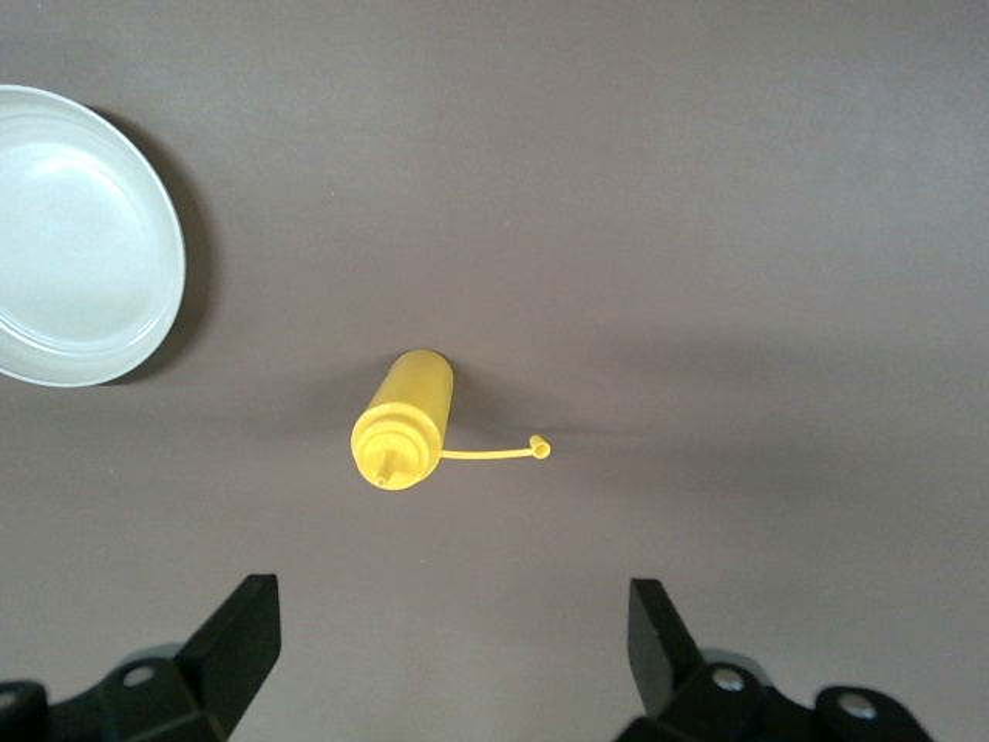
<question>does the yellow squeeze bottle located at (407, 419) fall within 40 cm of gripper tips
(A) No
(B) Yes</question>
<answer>(B)</answer>
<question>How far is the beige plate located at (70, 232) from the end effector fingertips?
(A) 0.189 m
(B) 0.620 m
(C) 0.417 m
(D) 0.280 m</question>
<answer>(C)</answer>
